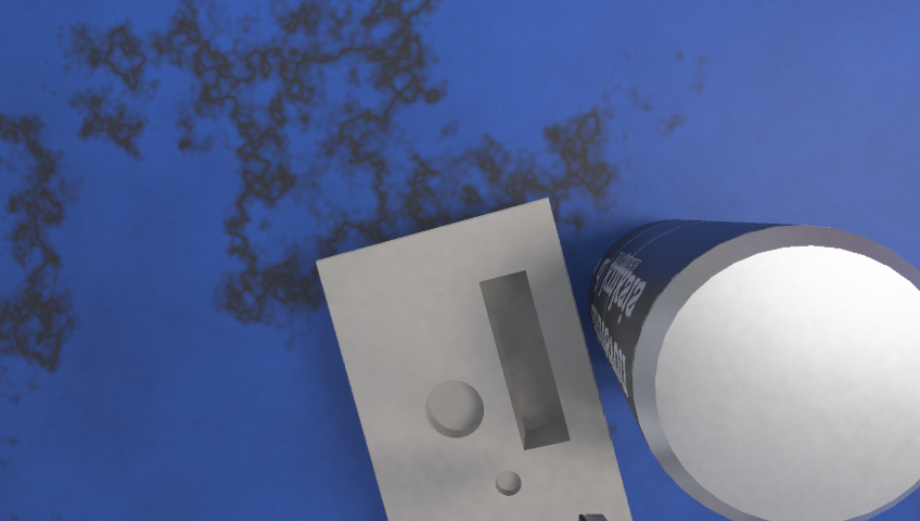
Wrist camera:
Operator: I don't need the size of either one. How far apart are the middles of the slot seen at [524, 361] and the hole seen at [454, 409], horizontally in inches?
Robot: 1.1 in.
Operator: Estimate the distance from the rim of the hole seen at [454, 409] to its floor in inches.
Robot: 0.3 in.
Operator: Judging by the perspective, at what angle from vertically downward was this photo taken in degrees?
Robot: 9 deg.
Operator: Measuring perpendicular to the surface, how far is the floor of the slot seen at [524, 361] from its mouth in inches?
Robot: 0.7 in.
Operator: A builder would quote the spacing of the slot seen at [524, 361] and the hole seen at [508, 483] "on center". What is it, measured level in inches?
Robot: 1.6 in.
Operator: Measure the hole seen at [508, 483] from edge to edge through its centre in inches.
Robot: 0.3 in.
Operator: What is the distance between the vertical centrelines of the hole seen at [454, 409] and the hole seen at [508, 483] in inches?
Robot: 1.2 in.
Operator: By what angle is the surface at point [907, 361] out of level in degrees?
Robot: 0 deg.
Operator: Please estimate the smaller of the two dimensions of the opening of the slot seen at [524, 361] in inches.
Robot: 0.6 in.
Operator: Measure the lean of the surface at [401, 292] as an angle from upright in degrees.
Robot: 90 deg.
